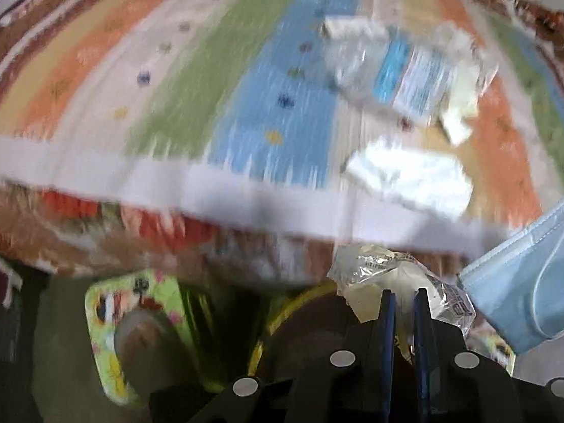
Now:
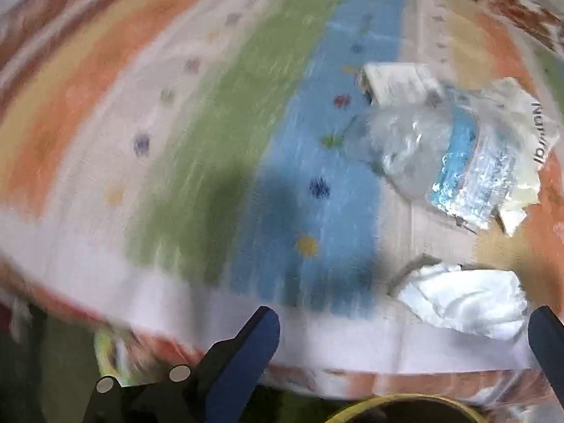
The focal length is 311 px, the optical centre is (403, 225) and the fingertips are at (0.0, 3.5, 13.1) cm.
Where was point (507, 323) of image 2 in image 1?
[454, 202]
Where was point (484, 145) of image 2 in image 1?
[417, 58]
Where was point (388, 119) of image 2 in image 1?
[338, 48]
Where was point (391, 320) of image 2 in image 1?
[344, 193]
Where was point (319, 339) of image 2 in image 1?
[280, 204]
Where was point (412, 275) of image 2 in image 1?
[360, 151]
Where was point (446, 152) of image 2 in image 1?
[384, 60]
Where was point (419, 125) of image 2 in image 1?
[363, 47]
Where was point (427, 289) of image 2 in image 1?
[373, 160]
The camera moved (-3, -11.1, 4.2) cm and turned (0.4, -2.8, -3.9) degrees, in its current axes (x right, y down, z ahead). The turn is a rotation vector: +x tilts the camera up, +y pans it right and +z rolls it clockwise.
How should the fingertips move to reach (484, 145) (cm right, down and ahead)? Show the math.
Same point in image 1: (417, 58)
Lens distortion: too large to triangulate
Estimated depth ≈ 27.6 cm
Right of the camera ≈ 7.5 cm
Down from the camera ≈ -7.5 cm
Offset = (right, down, depth) - fingertips = (7.5, -7.5, 27.6) - (0.0, 3.5, 13.1) = (7.5, -11.0, 14.5) cm
Would closing now pinch that exact spot? no
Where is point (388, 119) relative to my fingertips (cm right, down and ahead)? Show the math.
Same point in image 1: (338, 48)
Lens distortion: too large to triangulate
Estimated depth ≈ 27.0 cm
Right of the camera ≈ -1.4 cm
Down from the camera ≈ -9.6 cm
Offset = (right, down, depth) - fingertips = (-1.4, -9.6, 27.0) - (0.0, 3.5, 13.1) = (-1.4, -13.1, 13.9) cm
Would closing now pinch that exact spot? no
